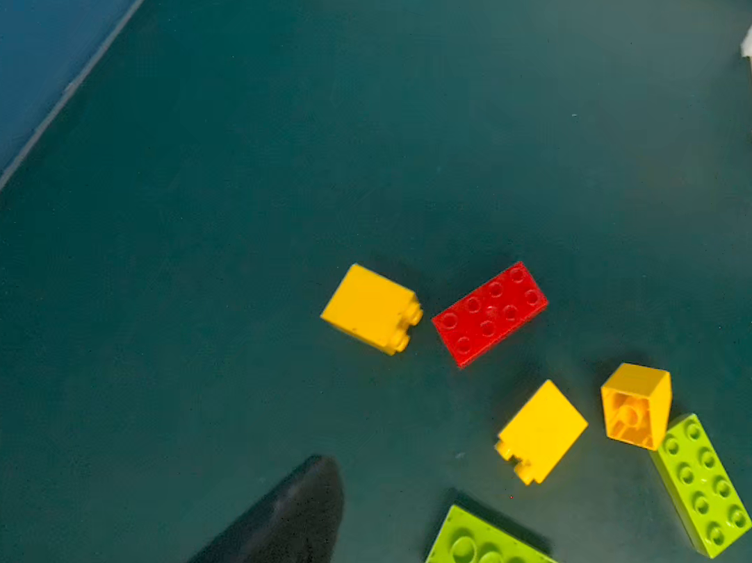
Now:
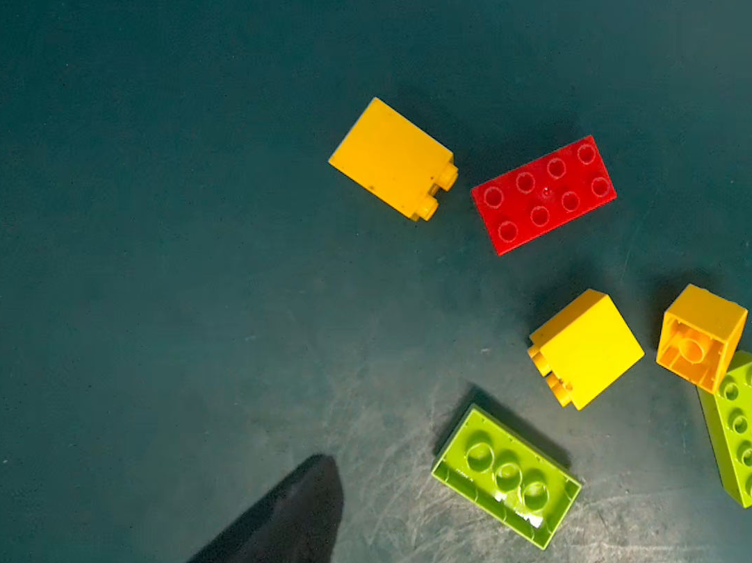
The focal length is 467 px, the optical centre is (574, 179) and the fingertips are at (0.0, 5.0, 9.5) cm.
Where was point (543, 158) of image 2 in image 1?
[485, 284]
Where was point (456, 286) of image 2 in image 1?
[430, 403]
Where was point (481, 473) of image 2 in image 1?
out of view
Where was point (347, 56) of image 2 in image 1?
[331, 239]
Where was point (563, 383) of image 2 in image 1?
[522, 461]
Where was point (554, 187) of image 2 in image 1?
[496, 304]
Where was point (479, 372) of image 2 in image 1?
[456, 475]
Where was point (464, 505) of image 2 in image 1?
out of view
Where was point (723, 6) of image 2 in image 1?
[611, 151]
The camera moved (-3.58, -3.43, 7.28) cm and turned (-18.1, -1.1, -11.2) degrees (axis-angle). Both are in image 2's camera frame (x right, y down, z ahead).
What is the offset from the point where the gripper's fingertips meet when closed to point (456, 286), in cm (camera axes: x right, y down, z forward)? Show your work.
Match in image 1: (430, 403)
Lens distortion: small, but non-square pixels can throw off triangulation
Depth by eye ≈ 22.5 cm
Right of the camera ≈ -5.7 cm
Down from the camera ≈ 4.8 cm
From the fingertips = (right, down, depth) - fingertips = (-5.7, 4.8, 22.5) - (0.0, 5.0, 9.5) = (-5.7, -0.2, 13.0) cm
Between the fingers? no
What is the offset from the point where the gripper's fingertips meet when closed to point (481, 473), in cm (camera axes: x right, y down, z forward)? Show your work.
Match in image 1: out of view, so can't triangulate
Depth by eye ≈ 20.9 cm
Right of the camera ≈ -4.1 cm
Down from the camera ≈ 12.3 cm
From the fingertips = (right, down, depth) - fingertips = (-4.1, 12.3, 20.9) - (0.0, 5.0, 9.5) = (-4.1, 7.3, 11.4) cm
Between the fingers? no
